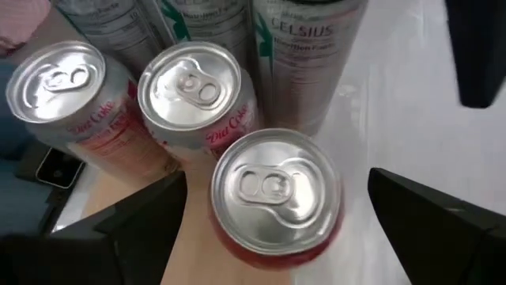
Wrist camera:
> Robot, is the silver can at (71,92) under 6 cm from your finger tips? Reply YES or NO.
NO.
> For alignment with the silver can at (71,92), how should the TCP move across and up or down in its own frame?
Left: 10.6 cm and up: 3.3 cm.
